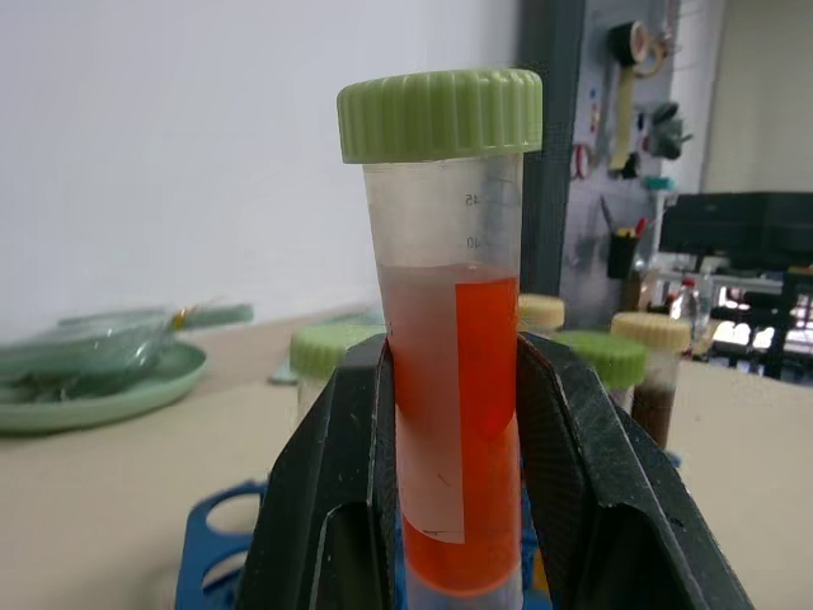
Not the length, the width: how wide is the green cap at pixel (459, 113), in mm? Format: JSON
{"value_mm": 12}
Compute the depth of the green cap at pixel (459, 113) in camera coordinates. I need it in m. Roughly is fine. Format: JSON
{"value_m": 0.07}
